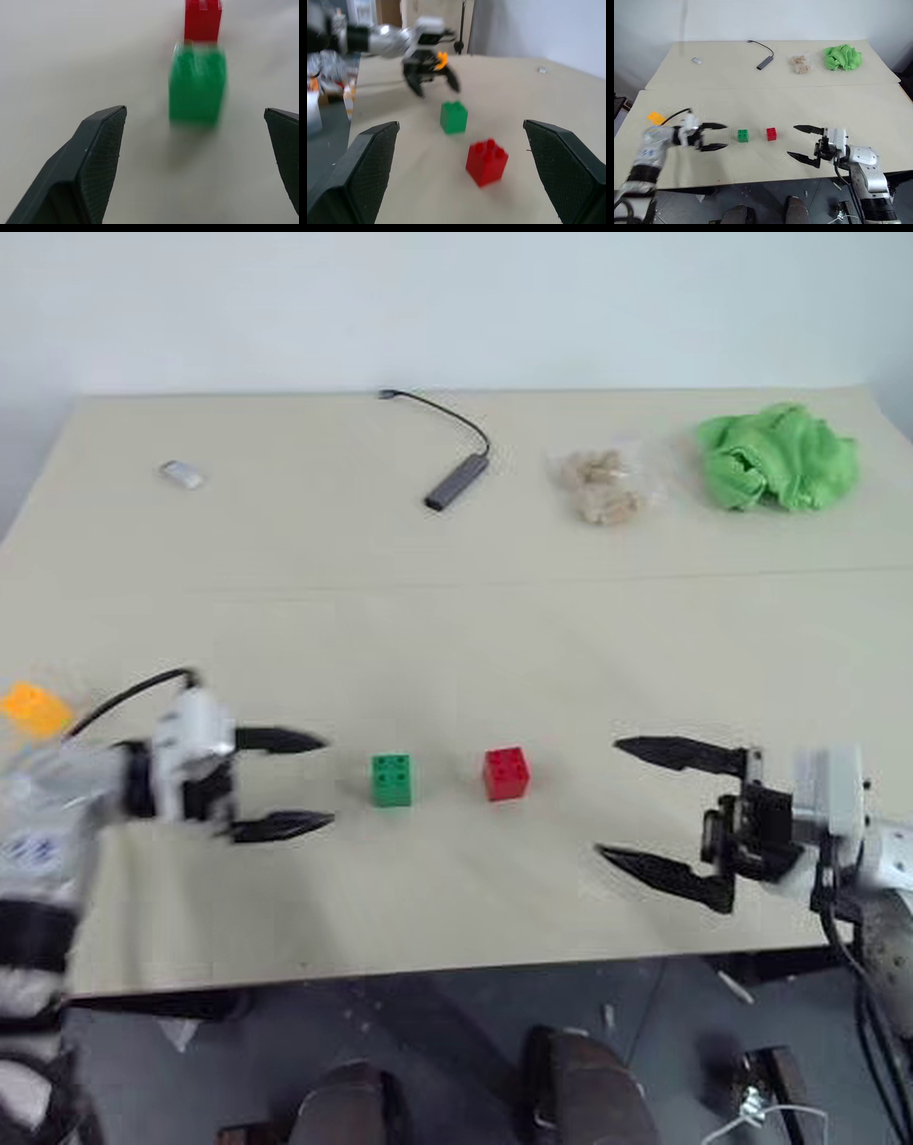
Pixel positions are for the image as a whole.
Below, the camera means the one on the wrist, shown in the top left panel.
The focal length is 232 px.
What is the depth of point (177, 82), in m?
0.140
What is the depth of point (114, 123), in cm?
8.4
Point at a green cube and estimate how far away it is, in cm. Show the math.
Location: (198, 90)
Edges: (170, 83), (225, 85)
Span in pixels = √((225 - 170)² + (85 - 83)²) = 55 px
Physical span ≈ 3.3 cm
Depth = focal length · physical span / span in pixels = 232 · 3.3 / 55 = 13.9 cm
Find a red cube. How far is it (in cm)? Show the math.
Location: (203, 16)
Edges: (184, 14), (220, 15)
Span in pixels = √((220 - 184)² + (15 - 14)²) = 36 px
Physical span ≈ 3.3 cm
Depth = focal length · physical span / span in pixels = 232 · 3.3 / 36 = 21.3 cm
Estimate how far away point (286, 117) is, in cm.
8.5
